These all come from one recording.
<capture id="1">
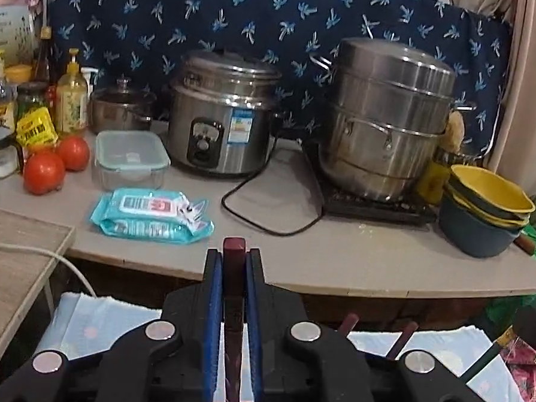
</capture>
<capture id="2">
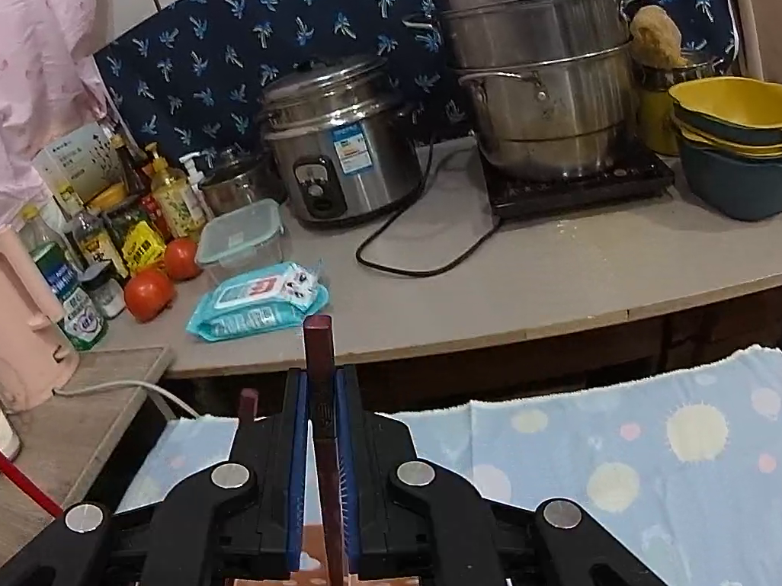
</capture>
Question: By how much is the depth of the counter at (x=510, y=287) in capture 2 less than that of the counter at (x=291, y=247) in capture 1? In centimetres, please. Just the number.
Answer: 12

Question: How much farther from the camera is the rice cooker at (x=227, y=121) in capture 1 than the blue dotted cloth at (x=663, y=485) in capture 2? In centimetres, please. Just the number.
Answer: 49

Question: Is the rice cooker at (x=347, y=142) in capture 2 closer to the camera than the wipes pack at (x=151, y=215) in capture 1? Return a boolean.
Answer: false

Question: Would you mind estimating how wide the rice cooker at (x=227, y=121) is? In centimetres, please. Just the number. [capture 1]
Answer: 22

